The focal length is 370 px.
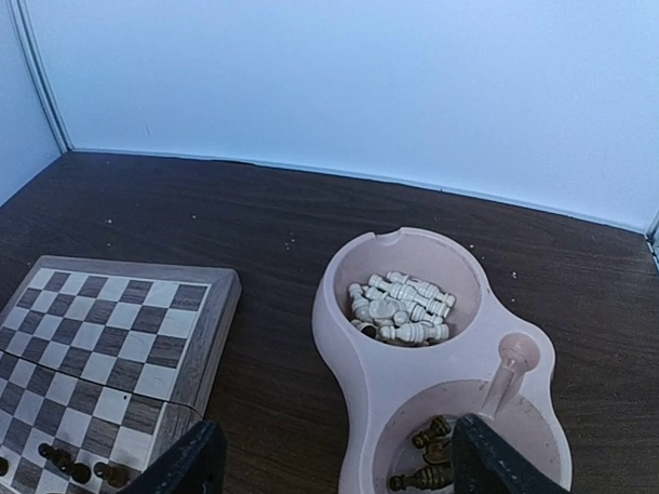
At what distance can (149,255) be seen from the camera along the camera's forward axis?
1.319 feet

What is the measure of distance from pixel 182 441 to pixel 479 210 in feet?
1.421

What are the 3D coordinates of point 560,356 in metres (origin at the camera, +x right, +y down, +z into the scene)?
(0.210, 0.100, 0.279)

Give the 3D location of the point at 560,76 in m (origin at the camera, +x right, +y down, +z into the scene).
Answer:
(0.275, -0.204, 0.345)

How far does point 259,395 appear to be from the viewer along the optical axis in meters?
0.276

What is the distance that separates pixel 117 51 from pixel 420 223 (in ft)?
1.918

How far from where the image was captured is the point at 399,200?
0.456 metres

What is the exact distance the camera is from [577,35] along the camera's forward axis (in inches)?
12.00

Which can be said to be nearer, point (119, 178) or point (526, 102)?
point (526, 102)

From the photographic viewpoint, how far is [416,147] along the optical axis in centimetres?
47.6

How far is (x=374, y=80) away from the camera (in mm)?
434

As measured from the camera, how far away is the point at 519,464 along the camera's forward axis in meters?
0.064

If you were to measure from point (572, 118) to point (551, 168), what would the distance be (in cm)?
7.6

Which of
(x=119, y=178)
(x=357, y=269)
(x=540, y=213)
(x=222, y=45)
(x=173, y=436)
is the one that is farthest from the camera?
(x=119, y=178)

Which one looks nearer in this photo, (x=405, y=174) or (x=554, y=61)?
(x=554, y=61)

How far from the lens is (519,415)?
21.1 cm

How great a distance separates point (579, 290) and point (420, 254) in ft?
0.620

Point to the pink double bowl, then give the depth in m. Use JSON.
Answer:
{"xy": [339, 346], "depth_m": 0.268}
